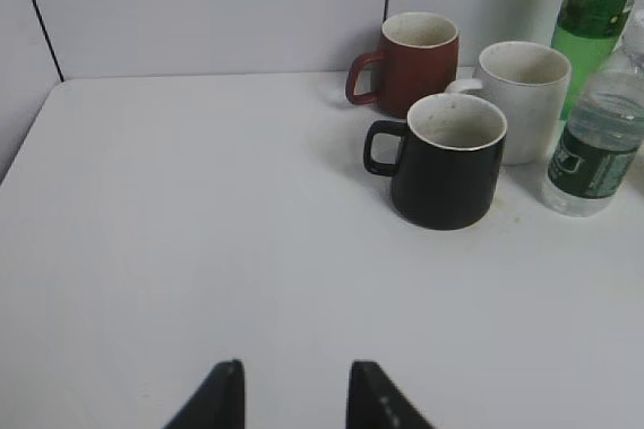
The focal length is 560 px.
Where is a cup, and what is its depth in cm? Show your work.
Position in the image: (415, 53)
Opposite edges: (372, 52), (453, 76)
Span in pixels = √((453 − 372)² + (76 − 52)²) = 84 px
True span ≈ 8.9 cm
Distance from the camera = focal length × true span ÷ span in pixels = 560 × 8.9 ÷ 84 = 59.3 cm
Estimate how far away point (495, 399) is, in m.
0.375
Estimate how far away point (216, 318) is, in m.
0.429
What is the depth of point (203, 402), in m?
0.097
